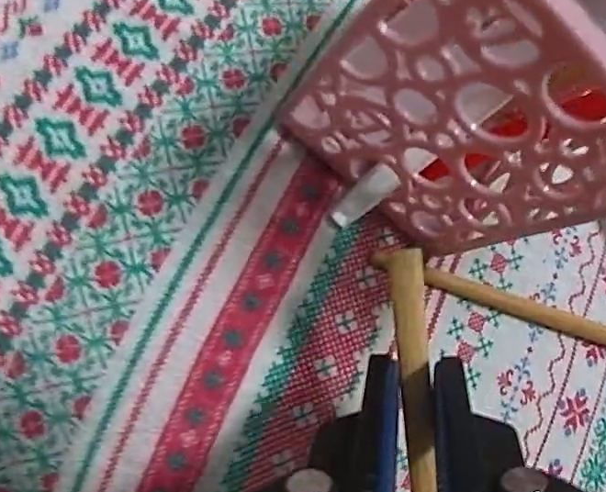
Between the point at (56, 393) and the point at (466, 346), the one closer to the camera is the point at (56, 393).
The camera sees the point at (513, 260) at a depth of 21 centimetres.
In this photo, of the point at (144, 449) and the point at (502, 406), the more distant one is the point at (502, 406).
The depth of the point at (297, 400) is 17 centimetres.
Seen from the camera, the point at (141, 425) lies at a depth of 15 centimetres.
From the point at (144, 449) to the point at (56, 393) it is 3 centimetres.
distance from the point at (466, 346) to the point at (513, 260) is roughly 4 centimetres
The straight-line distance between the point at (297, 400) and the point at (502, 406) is 7 centimetres.
